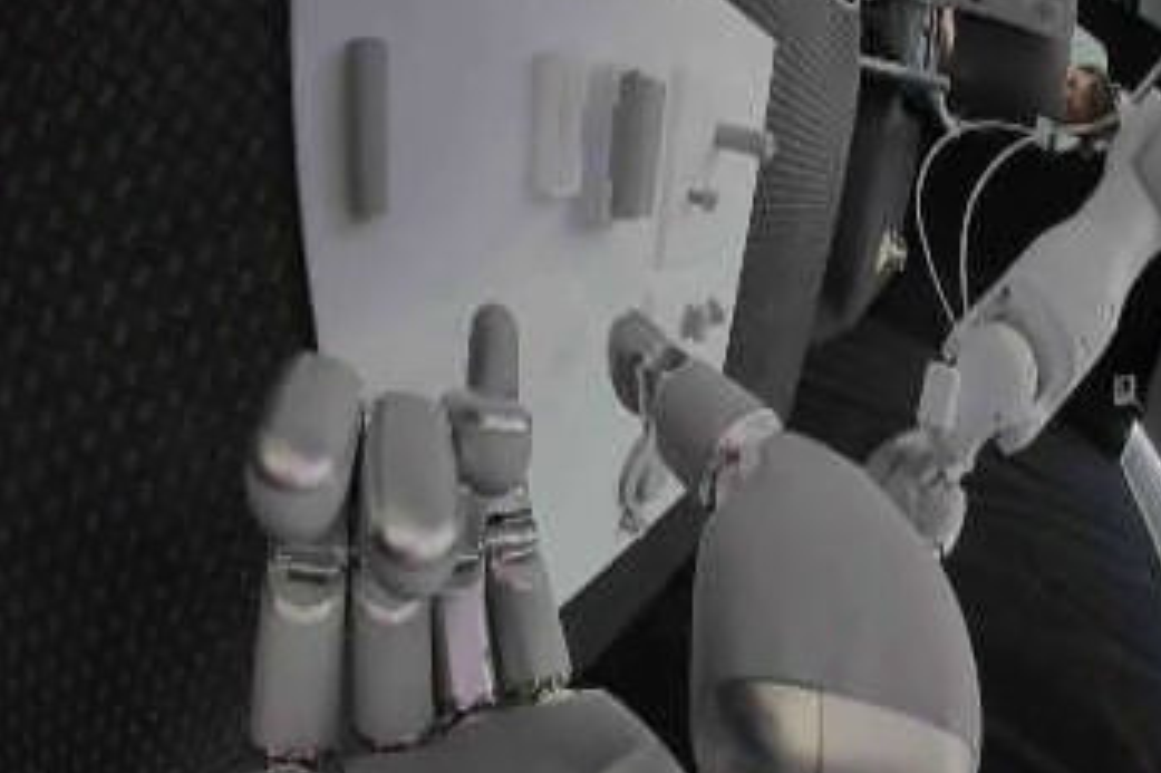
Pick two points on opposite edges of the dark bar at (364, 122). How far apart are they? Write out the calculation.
Actual size ≈ 5.1 cm
Opposite edges: (364, 38), (364, 222)
Size in the image = 222 - 38 = 184 px
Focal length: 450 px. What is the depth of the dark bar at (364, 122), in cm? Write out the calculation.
Depth = focal length * actual size / size in the image = 450 * 5.1 / 184 = 12.5 cm
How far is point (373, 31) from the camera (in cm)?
12.7
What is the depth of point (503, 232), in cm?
20.3
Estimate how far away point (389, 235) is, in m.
0.16
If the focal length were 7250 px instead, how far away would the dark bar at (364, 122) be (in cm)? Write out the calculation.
Depth = focal length * actual size / size in the image = 7250 * 5.1 / 184 = 201.0 cm
